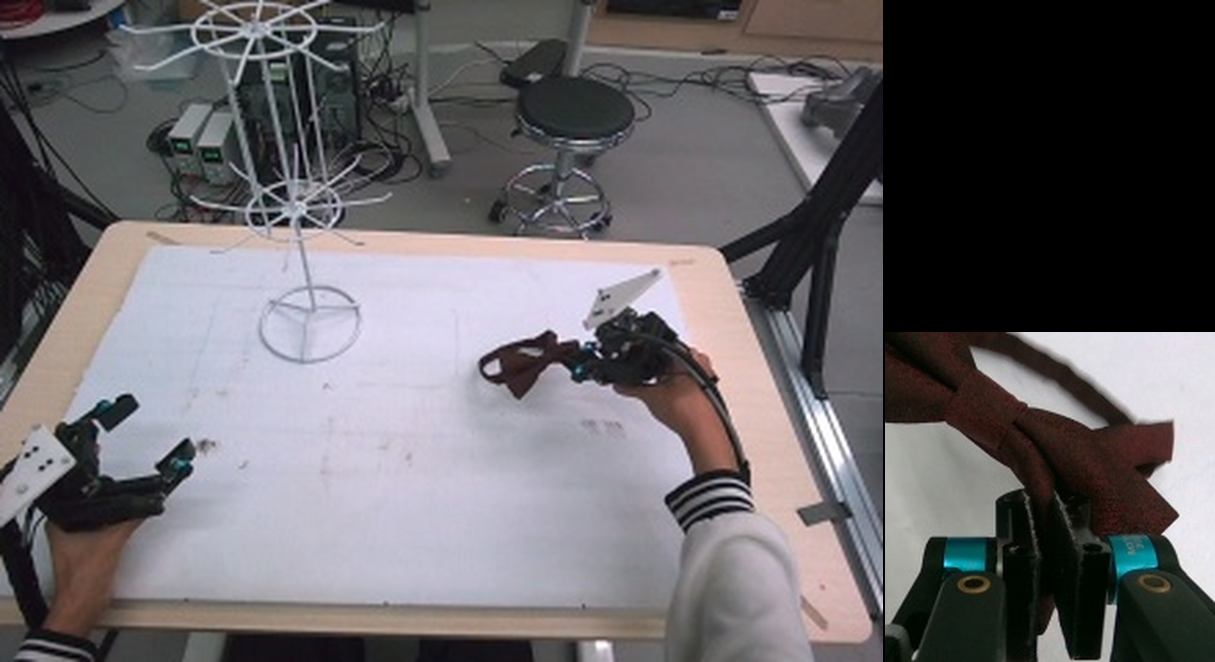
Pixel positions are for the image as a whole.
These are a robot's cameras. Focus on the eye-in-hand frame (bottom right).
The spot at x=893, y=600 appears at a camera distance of 15.0 centimetres.
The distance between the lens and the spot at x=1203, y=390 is 22.4 centimetres.
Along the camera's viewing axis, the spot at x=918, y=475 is 16.9 centimetres out.
